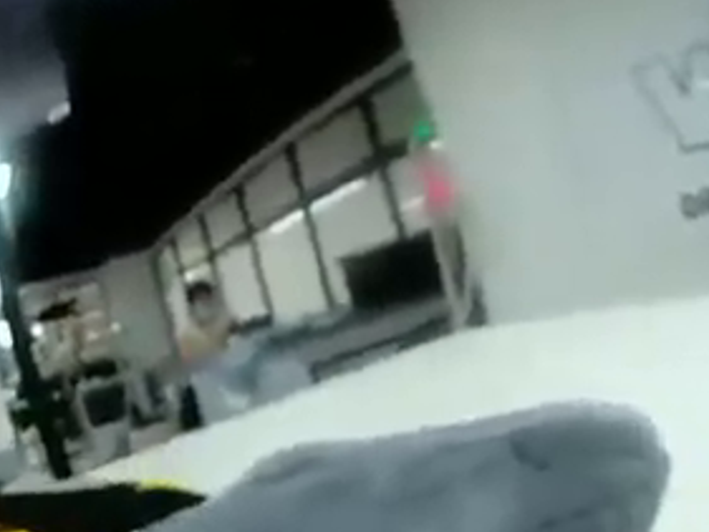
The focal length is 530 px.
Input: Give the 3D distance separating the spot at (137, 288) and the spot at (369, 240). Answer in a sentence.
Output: They're about 253 centimeters apart.
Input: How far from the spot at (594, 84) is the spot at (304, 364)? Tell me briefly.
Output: About 191 centimeters apart.
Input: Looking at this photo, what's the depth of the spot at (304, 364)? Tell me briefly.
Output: Close to 221 centimeters.
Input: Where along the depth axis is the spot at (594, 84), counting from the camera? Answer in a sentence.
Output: It's about 235 centimeters away.
